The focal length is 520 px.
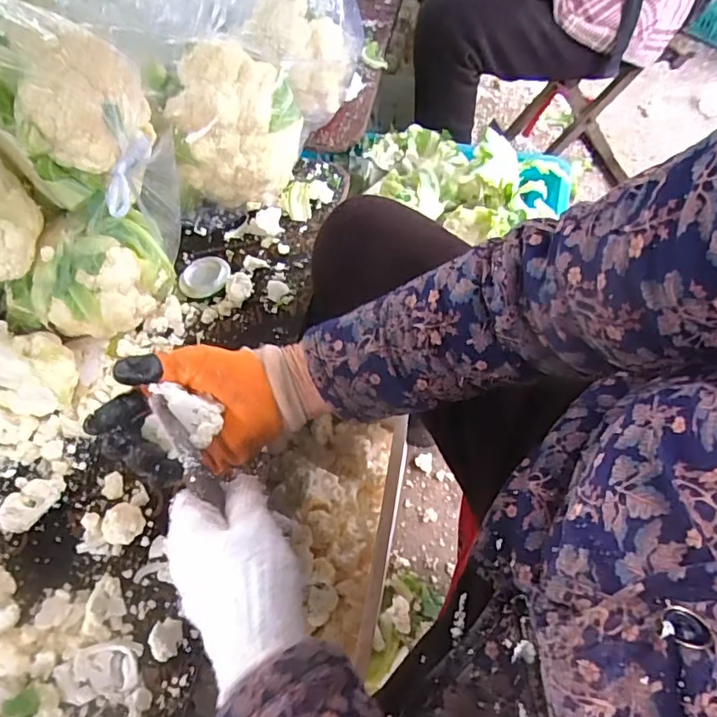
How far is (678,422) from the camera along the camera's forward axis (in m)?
0.234

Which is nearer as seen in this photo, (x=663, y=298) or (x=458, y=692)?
(x=663, y=298)

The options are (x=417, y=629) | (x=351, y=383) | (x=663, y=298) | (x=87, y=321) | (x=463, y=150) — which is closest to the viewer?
(x=663, y=298)

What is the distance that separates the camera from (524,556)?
0.350m

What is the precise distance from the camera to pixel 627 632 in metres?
0.198

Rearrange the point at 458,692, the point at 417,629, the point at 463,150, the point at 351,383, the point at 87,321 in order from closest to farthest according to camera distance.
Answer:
the point at 458,692
the point at 351,383
the point at 87,321
the point at 417,629
the point at 463,150

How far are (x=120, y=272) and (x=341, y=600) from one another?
1.409 ft

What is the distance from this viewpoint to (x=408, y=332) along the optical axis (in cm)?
37.0

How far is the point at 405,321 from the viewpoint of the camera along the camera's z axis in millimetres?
374

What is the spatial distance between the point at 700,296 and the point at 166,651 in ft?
1.480

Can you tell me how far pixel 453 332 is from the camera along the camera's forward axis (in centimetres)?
36.0

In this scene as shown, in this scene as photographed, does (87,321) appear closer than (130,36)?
Yes

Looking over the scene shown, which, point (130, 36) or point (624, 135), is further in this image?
point (624, 135)

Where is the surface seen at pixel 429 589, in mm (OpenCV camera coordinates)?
(105, 343, 776)

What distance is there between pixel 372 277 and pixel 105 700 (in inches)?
16.93

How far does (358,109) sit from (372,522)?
638mm

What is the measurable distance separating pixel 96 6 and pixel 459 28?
535mm

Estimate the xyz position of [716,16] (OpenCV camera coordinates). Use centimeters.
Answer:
(91.6, -87.3, 133.8)

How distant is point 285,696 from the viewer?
246mm

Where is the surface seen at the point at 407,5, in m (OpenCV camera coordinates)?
(0.112, -0.804, 1.194)

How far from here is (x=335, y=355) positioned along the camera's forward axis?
389 mm

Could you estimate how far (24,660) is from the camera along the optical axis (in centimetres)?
42.1

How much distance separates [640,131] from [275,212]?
3.777 feet
